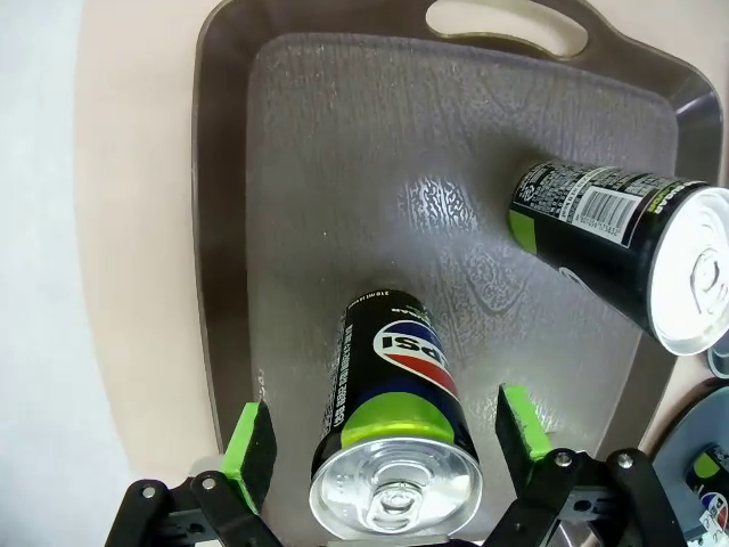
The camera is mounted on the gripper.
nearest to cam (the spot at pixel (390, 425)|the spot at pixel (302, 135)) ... the spot at pixel (390, 425)
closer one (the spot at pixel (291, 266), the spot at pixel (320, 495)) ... the spot at pixel (320, 495)
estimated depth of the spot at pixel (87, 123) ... 171 millimetres
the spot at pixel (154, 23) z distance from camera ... 155 millimetres
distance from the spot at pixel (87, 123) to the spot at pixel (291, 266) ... 141 millimetres
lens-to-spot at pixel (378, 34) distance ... 167 millimetres
